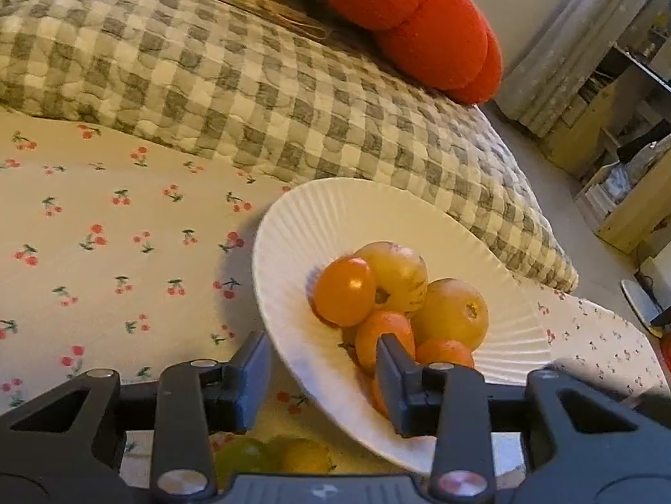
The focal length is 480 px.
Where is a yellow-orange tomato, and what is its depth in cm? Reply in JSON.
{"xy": [343, 298], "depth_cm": 24.6}
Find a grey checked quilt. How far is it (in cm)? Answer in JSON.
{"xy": [52, 30], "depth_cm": 26.3}
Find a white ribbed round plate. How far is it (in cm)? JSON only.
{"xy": [325, 220], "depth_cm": 29.7}
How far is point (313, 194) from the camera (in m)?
0.298
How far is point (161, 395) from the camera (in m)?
0.088
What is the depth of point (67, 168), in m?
0.263
